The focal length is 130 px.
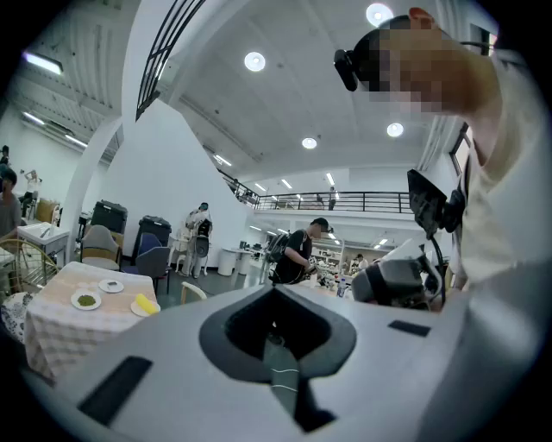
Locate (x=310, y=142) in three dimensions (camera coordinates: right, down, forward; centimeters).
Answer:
(133.6, -282.2, 421.2)

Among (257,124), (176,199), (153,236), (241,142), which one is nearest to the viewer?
(153,236)

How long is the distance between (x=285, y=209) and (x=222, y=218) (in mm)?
2700

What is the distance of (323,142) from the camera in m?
4.825

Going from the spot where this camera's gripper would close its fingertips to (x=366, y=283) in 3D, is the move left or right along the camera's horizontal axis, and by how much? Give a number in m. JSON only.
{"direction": "right", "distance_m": 0.080}

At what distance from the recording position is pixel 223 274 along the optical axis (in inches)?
133.41

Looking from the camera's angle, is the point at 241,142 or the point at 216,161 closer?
the point at 241,142

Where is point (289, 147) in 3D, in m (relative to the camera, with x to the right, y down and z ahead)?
(0.721, -3.460, 5.622)

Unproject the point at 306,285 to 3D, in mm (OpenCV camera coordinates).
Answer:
(374, 744, 1382)

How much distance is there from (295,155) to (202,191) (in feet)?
15.294

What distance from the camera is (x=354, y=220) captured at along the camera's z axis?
404.0 centimetres

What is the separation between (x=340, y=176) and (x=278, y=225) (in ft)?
13.350

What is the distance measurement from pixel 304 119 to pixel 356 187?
3377 millimetres

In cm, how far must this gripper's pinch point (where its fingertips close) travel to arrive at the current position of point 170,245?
328.5

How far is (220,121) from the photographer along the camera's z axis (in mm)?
4952

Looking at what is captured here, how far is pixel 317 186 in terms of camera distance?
6.955 m

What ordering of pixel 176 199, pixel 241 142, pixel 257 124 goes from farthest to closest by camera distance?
pixel 241 142
pixel 257 124
pixel 176 199

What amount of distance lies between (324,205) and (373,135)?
347.1 centimetres

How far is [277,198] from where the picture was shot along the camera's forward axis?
6.265m

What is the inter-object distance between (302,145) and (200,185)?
15.109 feet

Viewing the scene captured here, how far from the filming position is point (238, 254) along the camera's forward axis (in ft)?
13.379

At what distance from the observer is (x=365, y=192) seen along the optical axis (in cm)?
422.0

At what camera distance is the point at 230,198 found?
4.011m

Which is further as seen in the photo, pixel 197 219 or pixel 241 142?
pixel 241 142

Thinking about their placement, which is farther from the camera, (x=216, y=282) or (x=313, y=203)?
(x=313, y=203)

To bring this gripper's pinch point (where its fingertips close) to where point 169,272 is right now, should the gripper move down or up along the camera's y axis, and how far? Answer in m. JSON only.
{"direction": "down", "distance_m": 0.740}

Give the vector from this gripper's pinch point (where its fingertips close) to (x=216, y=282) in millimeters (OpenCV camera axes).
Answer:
(-1323, 1379, 2586)
